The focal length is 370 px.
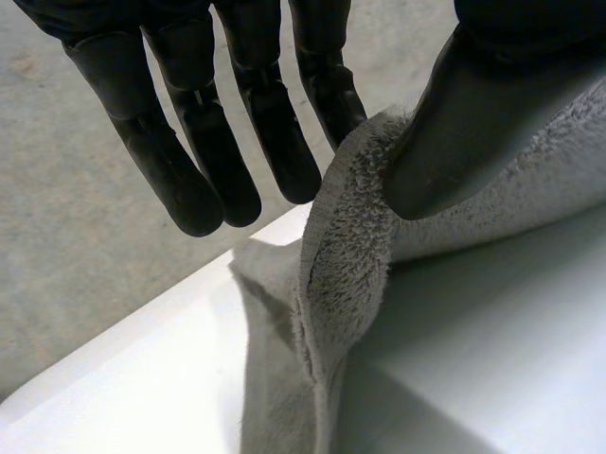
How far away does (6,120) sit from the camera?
0.544m

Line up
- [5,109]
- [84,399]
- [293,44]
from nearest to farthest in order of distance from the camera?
1. [84,399]
2. [5,109]
3. [293,44]

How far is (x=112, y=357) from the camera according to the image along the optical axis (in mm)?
462

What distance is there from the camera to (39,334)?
58.6 centimetres

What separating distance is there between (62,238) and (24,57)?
0.902ft

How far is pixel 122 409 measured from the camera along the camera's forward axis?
0.326 metres

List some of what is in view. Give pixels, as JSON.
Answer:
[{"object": "table", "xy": [492, 358]}, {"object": "towel", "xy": [350, 256]}]

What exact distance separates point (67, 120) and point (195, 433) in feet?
1.761

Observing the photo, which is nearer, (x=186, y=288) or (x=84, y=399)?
(x=84, y=399)

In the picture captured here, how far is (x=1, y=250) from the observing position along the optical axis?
0.556 meters

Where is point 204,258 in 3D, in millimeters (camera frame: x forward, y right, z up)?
(673, -181, -52)

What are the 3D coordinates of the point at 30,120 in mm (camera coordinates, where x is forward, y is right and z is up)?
(555, -412, 166)

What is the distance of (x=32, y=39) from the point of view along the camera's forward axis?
0.548m

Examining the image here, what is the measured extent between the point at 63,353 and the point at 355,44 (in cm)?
78.0

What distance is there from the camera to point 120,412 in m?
0.323

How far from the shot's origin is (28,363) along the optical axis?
585 millimetres

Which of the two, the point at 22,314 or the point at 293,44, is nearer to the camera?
the point at 22,314

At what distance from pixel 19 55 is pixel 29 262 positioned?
0.310 metres
